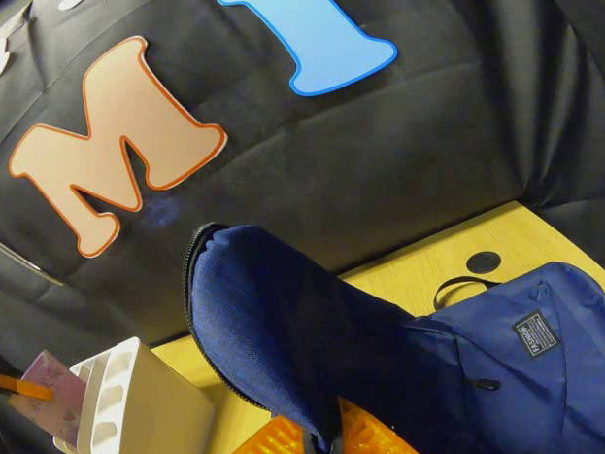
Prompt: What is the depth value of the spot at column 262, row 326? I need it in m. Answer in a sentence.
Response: Measured from the camera, the spot at column 262, row 326 is 0.114 m away.

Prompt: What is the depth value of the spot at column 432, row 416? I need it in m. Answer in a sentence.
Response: Measured from the camera, the spot at column 432, row 416 is 0.197 m away.

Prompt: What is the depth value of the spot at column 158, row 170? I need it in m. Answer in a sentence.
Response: Measured from the camera, the spot at column 158, row 170 is 0.442 m away.

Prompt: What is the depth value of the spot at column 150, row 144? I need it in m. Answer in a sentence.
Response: Measured from the camera, the spot at column 150, row 144 is 0.424 m away.

